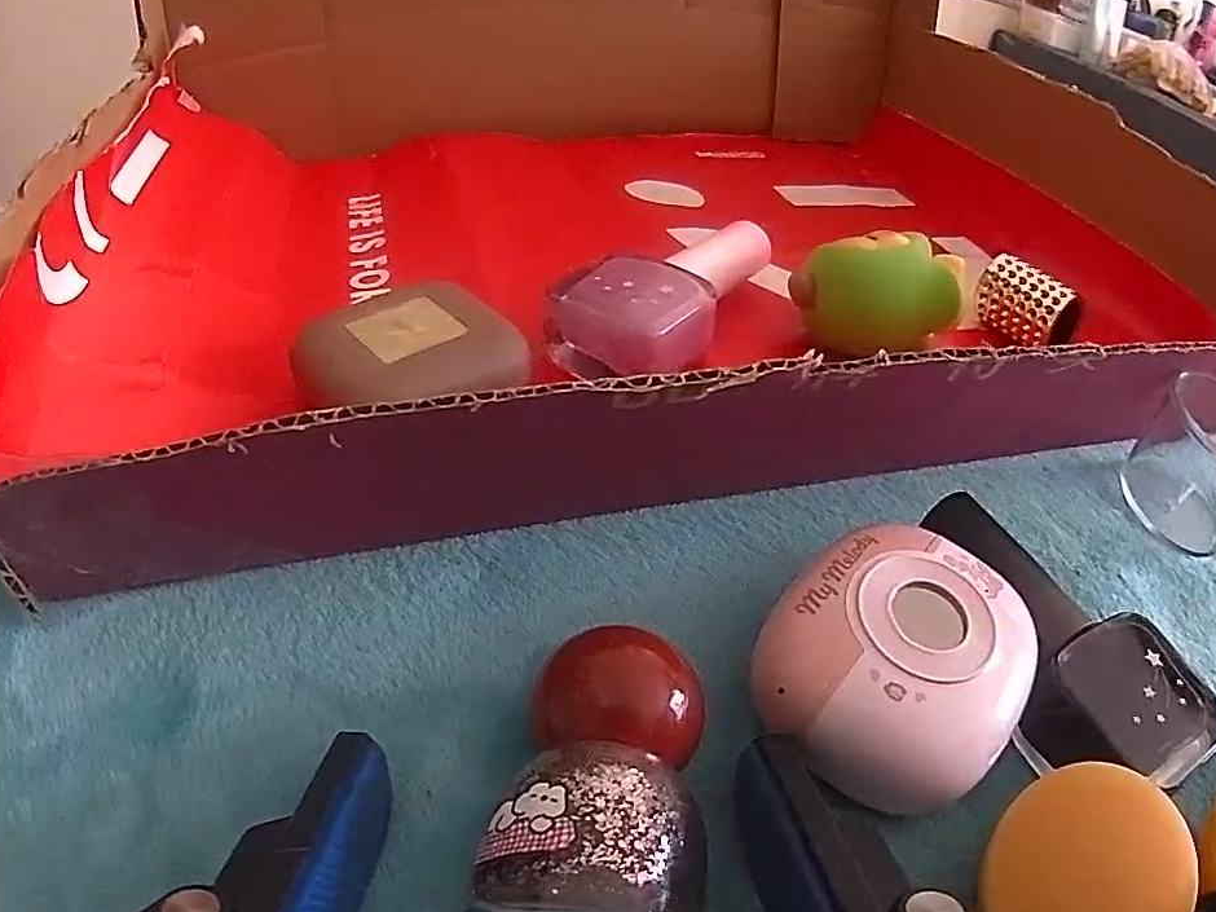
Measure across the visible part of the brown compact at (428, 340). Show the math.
Real size ~ 5.3 cm
Edges: (292, 357), (518, 330)
Size in the image = sqrt((518 - 292)**2 + (357 - 330)**2) = 228 px
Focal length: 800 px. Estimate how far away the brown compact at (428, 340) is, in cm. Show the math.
Distance = focal length * real size / size in the image = 800 * 5.3 / 228 = 18.6 cm
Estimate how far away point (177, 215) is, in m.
0.23
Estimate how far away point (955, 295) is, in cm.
18.0
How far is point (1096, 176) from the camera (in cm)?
23.5
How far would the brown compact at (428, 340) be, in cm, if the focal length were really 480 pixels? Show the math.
Distance = focal length * real size / size in the image = 480 * 5.3 / 228 = 11.2 cm
